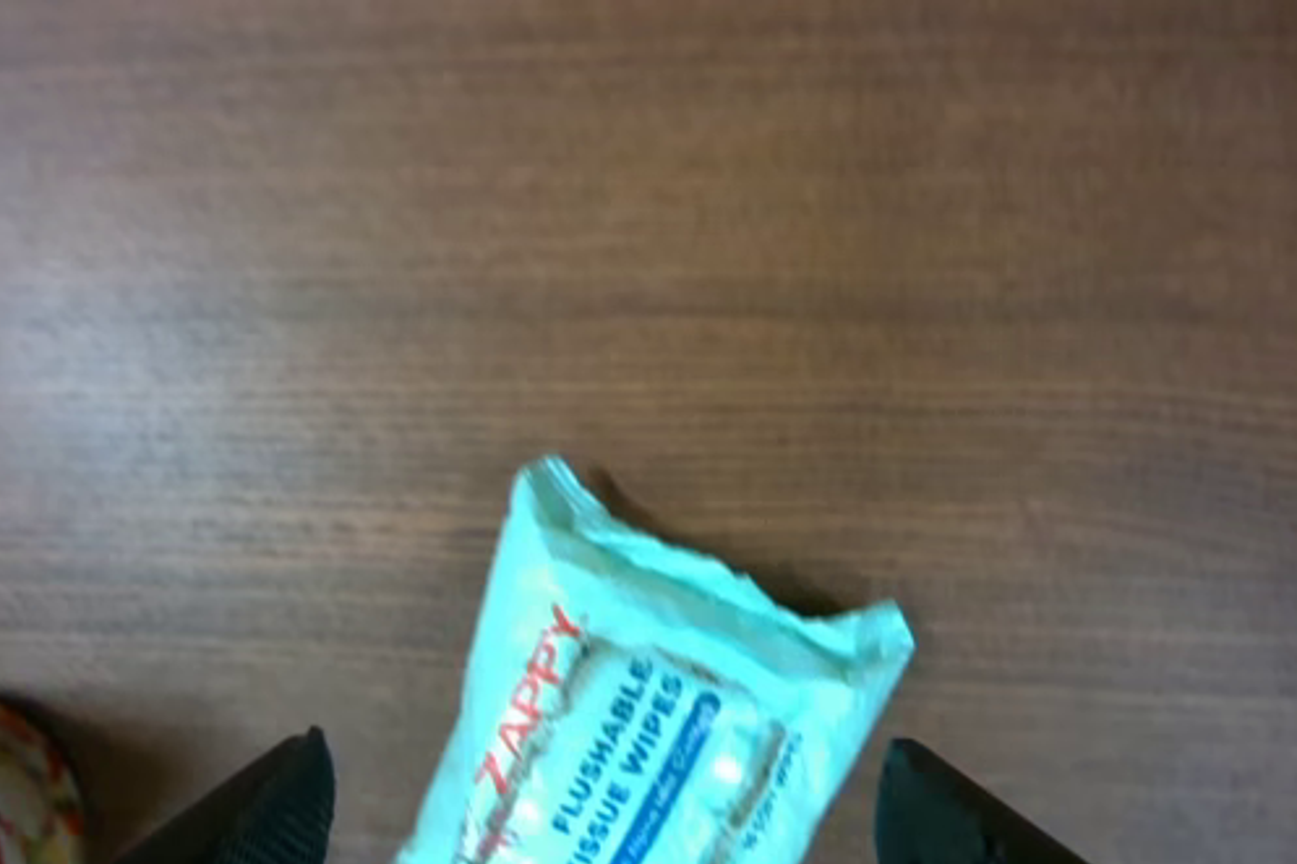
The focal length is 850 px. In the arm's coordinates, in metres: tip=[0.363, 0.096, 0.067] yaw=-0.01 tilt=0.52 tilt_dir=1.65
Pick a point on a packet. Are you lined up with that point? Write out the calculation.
Packet: pixel (671, 706)
Going straight down, the gripper lands at: (617, 699)
Offset right in the picture ≈ 0.009 m
Offset up in the picture ≈ -0.001 m
Picture right, in the arm's axes = (cos(yaw), sin(yaw)) = (cos(-0.01), sin(-0.01)) = (1.000, -0.010)
Picture up, in the arm's axes = (-sin(yaw), cos(yaw)) = (0.010, 1.000)
Move = offset right * picture right + offset up * picture up = 0.009 * (1.000, -0.010) + (-0.001) * (0.010, 1.000) = (0.009, -0.001) m
Target = tip + move = (0.363, 0.096) + (0.009, -0.001) = (0.372, 0.095) m
Distance to move = sqrt(0.009^2 + (-0.001)^2) = 0.009 m
Lined up (within 0.02 m)? 0.009 < 0.02, so yes
